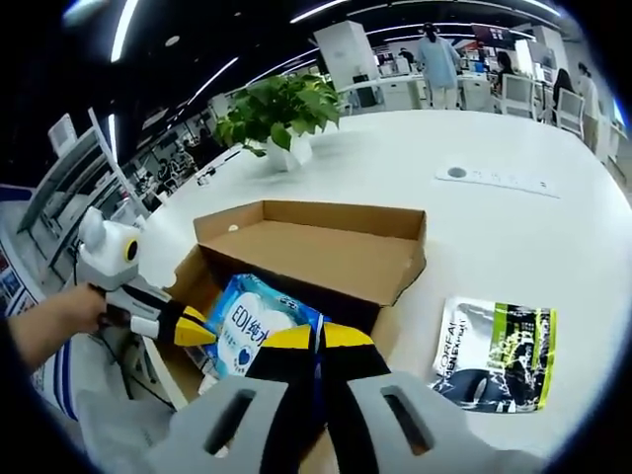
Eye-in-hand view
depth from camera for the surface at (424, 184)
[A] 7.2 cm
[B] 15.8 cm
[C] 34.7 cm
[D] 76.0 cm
[C] 34.7 cm
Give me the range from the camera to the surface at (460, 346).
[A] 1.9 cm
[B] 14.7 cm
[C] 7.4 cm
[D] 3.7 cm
[B] 14.7 cm
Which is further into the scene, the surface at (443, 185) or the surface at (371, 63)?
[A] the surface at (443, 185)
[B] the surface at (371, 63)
[B] the surface at (371, 63)
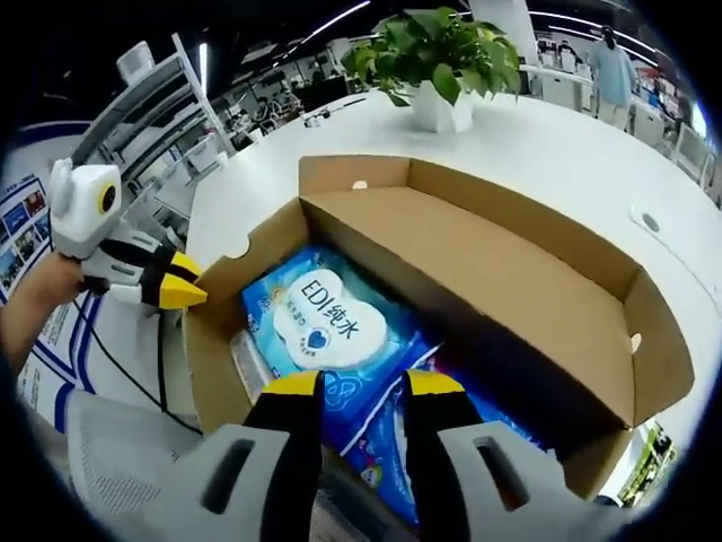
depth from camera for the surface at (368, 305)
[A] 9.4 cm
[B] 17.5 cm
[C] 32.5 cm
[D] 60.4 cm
[B] 17.5 cm
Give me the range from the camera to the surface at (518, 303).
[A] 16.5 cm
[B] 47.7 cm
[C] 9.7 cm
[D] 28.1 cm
[C] 9.7 cm
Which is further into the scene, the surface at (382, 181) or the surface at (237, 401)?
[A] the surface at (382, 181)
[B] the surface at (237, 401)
[A] the surface at (382, 181)
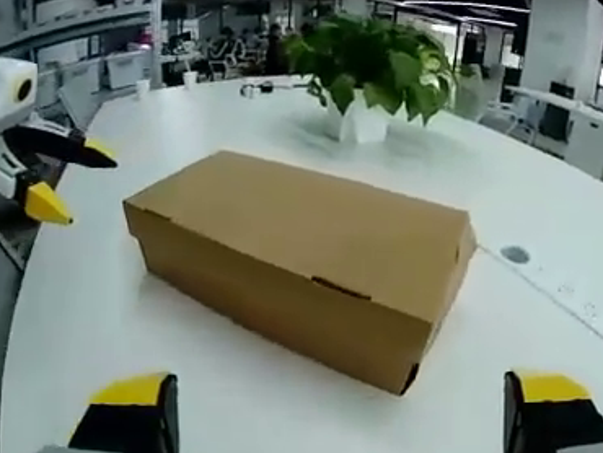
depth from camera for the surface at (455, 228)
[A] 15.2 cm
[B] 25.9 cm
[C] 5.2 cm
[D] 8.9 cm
[B] 25.9 cm
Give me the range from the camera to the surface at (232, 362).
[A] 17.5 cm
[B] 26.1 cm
[B] 26.1 cm
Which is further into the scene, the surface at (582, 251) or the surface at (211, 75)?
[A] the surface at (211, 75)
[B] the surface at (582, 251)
[A] the surface at (211, 75)
